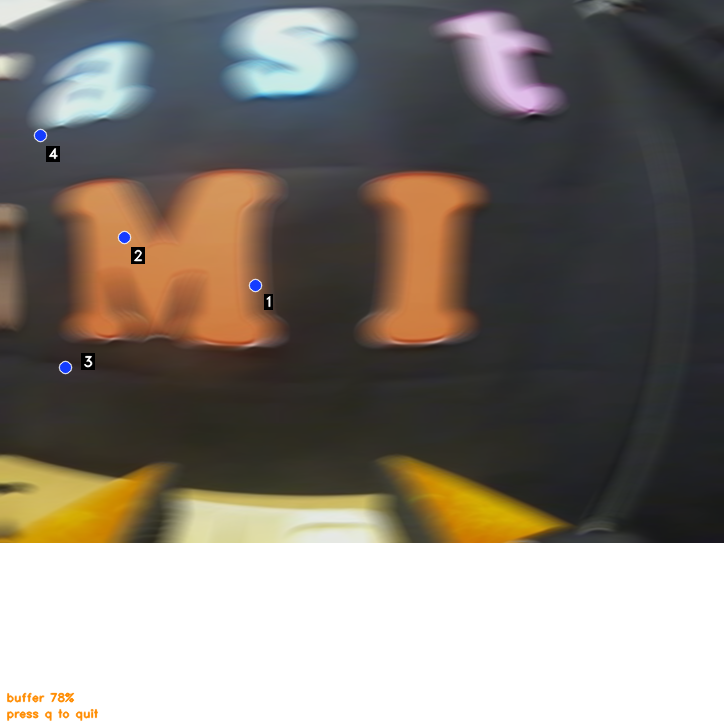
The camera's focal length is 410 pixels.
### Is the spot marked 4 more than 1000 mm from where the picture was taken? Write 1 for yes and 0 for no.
0

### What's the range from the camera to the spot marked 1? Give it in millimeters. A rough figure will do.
~596 mm

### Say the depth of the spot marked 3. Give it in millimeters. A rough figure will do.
~585 mm

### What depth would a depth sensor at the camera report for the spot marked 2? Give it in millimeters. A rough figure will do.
~568 mm

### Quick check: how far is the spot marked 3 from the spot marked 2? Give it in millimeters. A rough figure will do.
~321 mm

